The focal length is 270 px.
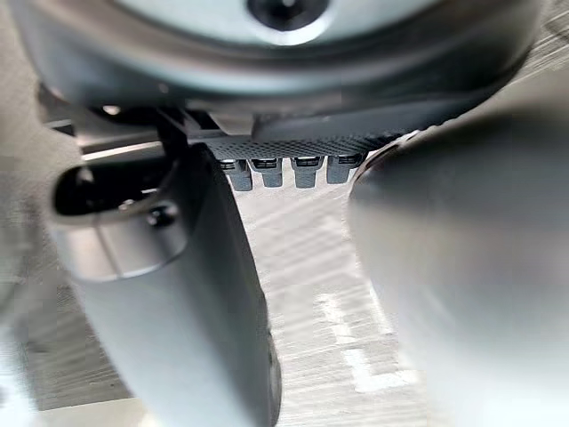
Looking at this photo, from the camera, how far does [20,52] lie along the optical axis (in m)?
0.818

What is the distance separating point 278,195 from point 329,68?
2.048 feet

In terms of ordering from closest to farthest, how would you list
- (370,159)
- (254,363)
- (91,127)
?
1. (91,127)
2. (254,363)
3. (370,159)

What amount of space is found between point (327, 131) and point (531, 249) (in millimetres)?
55

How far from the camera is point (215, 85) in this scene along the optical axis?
0.150 feet

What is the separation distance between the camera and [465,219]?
2.92 inches

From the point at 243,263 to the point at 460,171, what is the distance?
0.069 metres

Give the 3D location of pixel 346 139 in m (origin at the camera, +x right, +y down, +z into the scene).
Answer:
(0.016, -0.022, 0.075)

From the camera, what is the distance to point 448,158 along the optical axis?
3.32 inches

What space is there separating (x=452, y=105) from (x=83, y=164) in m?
0.072

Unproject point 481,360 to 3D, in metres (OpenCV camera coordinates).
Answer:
(0.047, 0.035, 0.067)

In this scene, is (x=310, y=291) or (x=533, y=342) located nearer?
(x=533, y=342)

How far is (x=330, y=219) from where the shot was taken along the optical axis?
0.643m

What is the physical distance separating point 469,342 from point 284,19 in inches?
3.16

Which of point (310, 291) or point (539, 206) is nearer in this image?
point (539, 206)

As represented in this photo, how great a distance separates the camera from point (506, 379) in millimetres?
62

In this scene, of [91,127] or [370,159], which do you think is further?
[370,159]

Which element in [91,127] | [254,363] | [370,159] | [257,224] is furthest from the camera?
[257,224]

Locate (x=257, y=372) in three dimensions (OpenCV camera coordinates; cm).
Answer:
(-0.9, 4.1, 7.1)

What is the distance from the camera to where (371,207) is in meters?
0.094

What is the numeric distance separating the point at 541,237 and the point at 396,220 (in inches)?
1.42

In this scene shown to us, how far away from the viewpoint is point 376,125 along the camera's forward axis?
64 mm

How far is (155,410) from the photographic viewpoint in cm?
6.1
